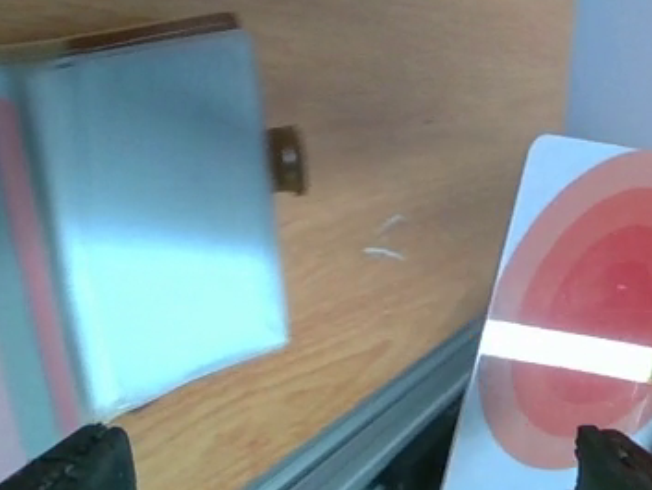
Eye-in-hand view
The depth gap between the spot at x=204, y=233 and the farther spot at x=477, y=161 is 0.26 metres.
Along the camera's viewing axis, the spot at x=204, y=448 is 0.25 metres out.
Taking depth into account, the spot at x=204, y=233 and the spot at x=204, y=448 are 0.09 metres apart.
The spot at x=307, y=39 sits 0.26 metres from the camera.
